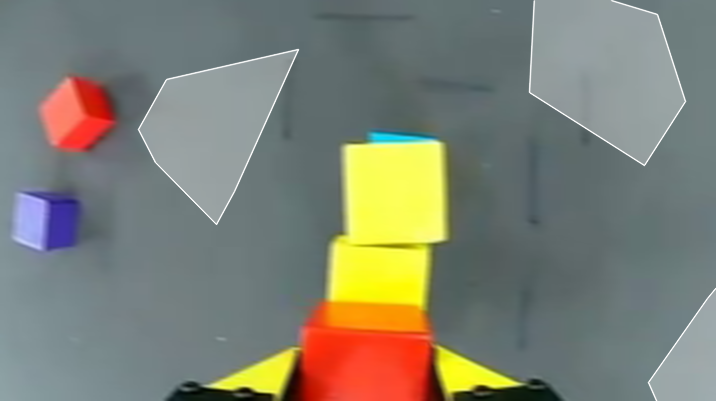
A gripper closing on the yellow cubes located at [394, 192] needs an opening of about 3 centimeters.
